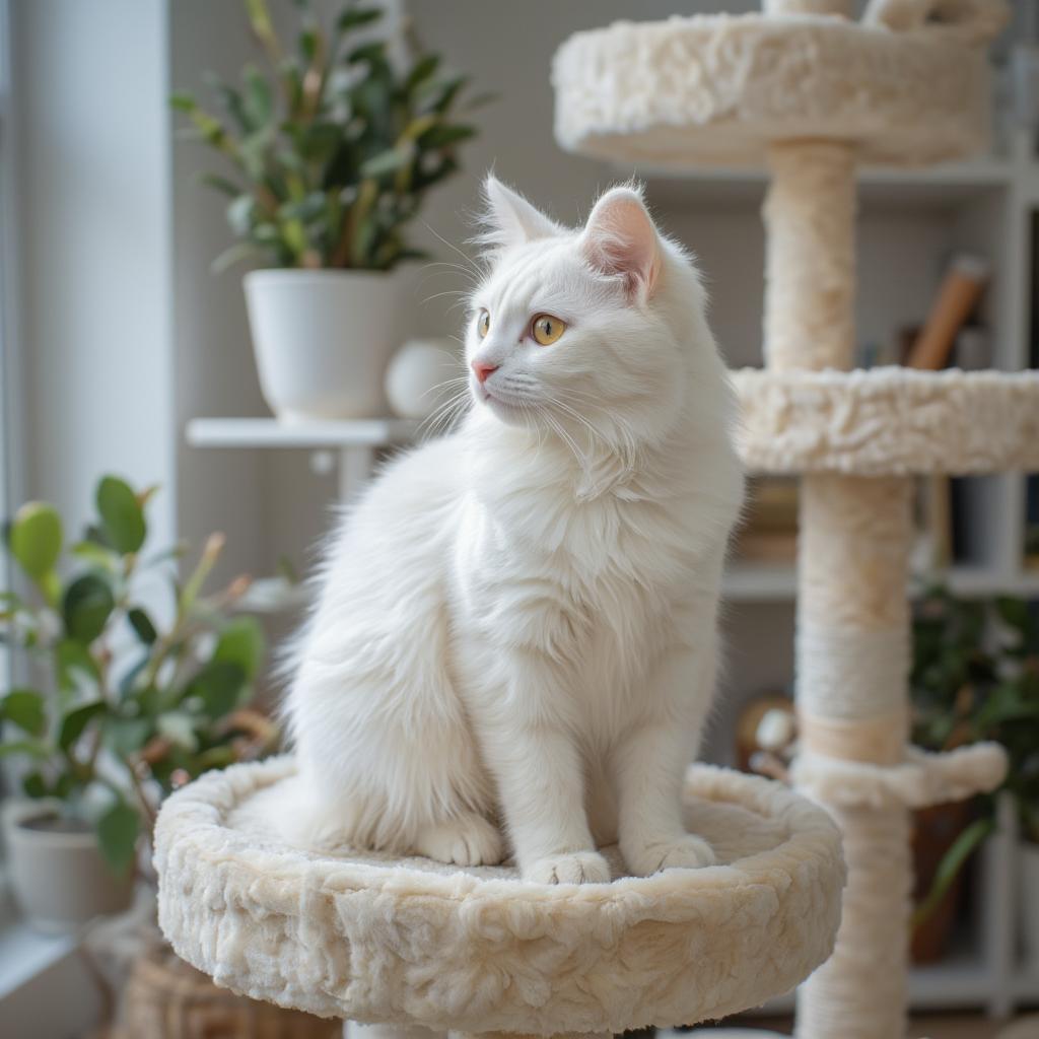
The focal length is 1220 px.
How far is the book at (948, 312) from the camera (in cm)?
213.7
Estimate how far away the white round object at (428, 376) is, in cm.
173.3
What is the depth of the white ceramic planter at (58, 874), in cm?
165.2
